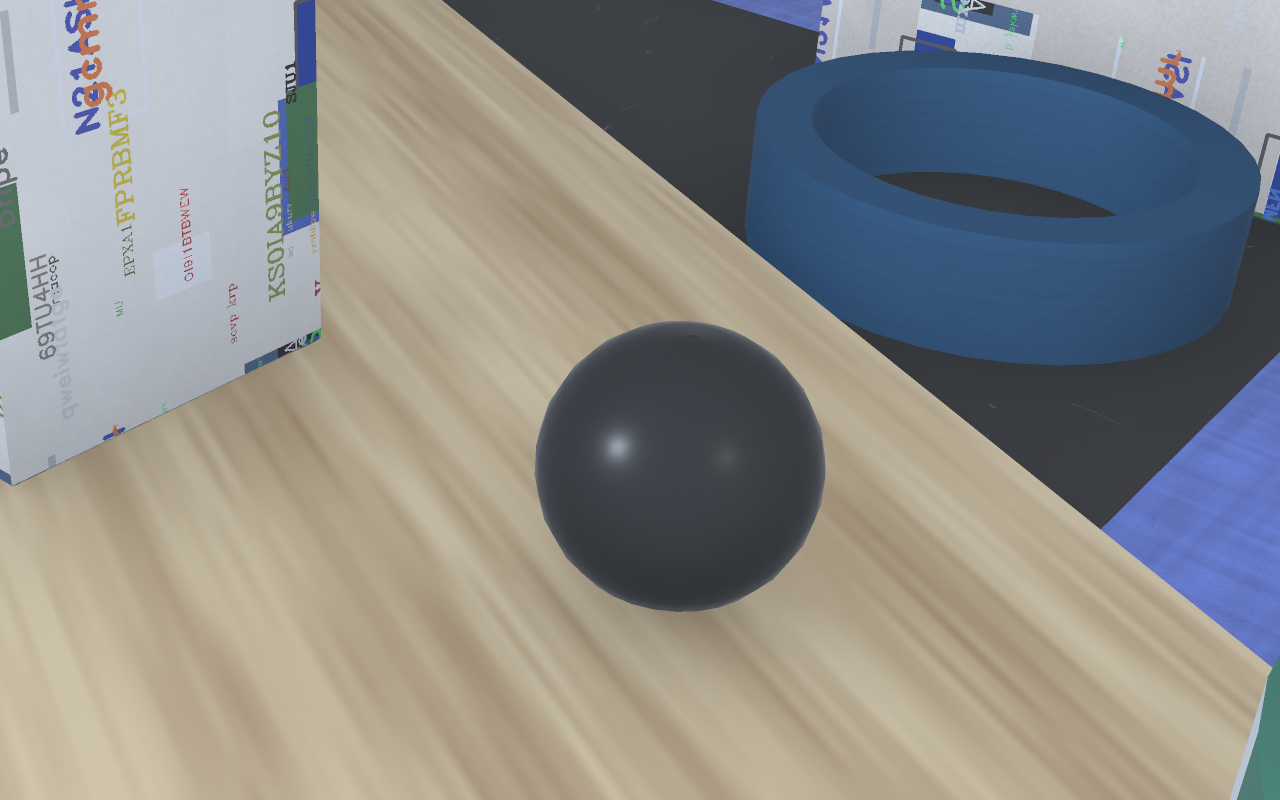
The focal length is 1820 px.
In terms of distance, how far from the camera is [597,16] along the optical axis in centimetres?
47.5

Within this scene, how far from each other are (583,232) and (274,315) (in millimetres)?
74

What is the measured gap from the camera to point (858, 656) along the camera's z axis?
232 millimetres

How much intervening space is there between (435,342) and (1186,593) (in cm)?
12.3

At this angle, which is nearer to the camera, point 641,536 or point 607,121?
point 641,536

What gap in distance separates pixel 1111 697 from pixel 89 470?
0.467ft

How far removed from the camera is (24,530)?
242 millimetres

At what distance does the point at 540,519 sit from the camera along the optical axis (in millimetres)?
253

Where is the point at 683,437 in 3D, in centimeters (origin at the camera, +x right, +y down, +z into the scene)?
(0.5, 0.4, 21.5)

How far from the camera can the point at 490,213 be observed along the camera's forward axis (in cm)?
34.0

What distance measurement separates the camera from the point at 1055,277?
31.7 centimetres

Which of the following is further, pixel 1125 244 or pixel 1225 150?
pixel 1225 150

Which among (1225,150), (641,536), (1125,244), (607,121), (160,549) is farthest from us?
(607,121)

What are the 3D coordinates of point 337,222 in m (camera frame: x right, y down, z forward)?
(-0.055, -0.032, 0.332)

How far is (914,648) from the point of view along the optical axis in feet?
0.77

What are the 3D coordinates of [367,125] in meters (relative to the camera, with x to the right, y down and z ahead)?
(-0.056, -0.056, 0.372)

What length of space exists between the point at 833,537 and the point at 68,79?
0.391 feet

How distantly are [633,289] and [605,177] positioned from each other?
0.05m

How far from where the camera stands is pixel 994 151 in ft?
1.30

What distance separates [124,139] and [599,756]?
0.345ft

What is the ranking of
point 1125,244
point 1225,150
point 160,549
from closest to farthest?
point 160,549 < point 1125,244 < point 1225,150

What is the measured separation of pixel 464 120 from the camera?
0.38 meters

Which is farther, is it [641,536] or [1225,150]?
[1225,150]
